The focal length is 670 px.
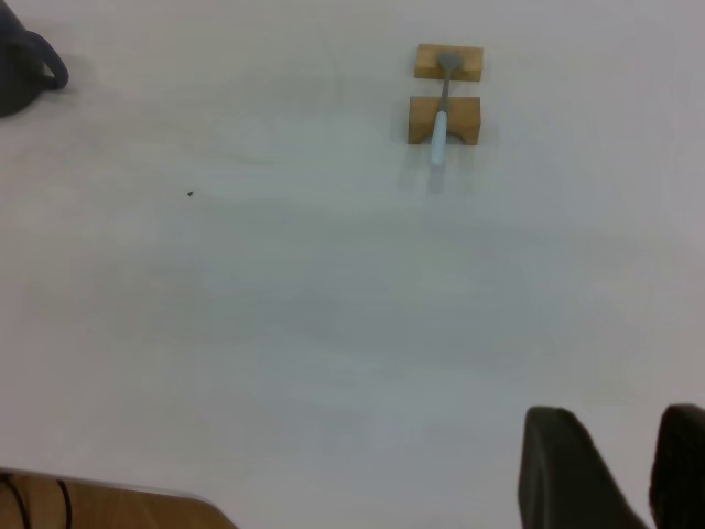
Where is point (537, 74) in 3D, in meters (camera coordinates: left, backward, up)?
(-0.175, -0.622, 0.181)

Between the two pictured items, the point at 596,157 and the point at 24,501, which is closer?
the point at 24,501

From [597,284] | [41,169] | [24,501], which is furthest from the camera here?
[41,169]

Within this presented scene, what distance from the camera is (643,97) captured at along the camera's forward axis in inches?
23.75

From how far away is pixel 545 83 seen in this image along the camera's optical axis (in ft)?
2.021

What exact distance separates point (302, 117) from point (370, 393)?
0.267 meters

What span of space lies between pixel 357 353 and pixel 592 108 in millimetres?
312

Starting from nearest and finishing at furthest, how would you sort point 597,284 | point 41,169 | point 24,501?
point 24,501 < point 597,284 < point 41,169

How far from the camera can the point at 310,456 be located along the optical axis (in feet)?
1.498

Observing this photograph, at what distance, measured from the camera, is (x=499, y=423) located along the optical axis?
18.25 inches

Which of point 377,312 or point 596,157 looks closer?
point 377,312

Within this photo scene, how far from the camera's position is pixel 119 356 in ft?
1.631

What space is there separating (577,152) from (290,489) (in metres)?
0.364

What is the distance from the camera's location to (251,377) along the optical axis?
48.6 centimetres

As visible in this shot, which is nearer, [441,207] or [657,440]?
[657,440]

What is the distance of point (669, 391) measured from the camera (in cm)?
47.1

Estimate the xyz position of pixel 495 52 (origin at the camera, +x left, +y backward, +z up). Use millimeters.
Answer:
(-140, -637, 206)

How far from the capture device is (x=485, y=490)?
44.2 centimetres

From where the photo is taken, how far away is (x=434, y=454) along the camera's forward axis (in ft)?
1.492

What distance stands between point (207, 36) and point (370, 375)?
15.06 inches

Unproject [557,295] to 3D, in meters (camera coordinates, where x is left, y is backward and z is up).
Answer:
(-0.160, -0.510, -0.019)

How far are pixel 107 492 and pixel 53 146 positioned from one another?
313 mm

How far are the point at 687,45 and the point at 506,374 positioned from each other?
1.257 feet
